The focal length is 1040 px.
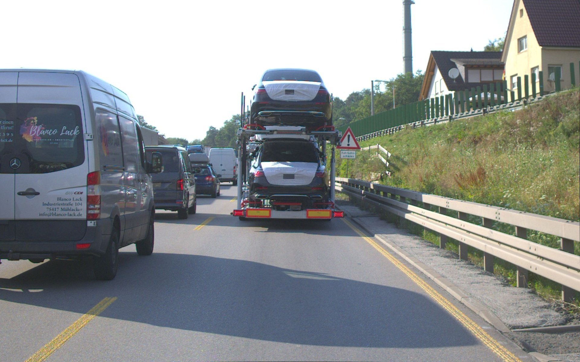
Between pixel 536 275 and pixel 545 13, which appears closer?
pixel 536 275

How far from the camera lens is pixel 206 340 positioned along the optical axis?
9.05 metres

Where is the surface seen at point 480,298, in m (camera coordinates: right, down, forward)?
(2.10, 1.32, 11.28)

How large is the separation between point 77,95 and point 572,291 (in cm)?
582

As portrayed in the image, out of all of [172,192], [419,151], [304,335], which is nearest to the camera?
[304,335]

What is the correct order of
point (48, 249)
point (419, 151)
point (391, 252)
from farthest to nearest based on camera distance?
point (419, 151) → point (391, 252) → point (48, 249)

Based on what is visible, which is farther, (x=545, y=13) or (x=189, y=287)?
(x=545, y=13)

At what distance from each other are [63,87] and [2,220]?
1.64 meters

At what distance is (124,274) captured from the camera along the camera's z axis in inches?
552

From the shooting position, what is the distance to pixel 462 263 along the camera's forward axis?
15.5 m

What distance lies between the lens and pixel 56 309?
10.7 metres

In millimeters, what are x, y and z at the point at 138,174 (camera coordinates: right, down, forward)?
(-2111, -37, 14572)

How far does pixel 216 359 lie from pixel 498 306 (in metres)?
3.79

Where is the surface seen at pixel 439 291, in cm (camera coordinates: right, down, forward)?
(182, 136, 1244)

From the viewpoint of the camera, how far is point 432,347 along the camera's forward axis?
8751 millimetres

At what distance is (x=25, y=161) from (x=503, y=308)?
215 inches

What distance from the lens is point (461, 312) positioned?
10689 millimetres

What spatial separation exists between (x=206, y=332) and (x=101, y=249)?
2.97 m

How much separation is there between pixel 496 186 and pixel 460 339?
69.1 ft

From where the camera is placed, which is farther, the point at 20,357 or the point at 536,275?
the point at 536,275

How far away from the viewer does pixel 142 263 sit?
15.6 meters

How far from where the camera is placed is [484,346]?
8.78 metres

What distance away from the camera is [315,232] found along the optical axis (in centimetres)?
2299
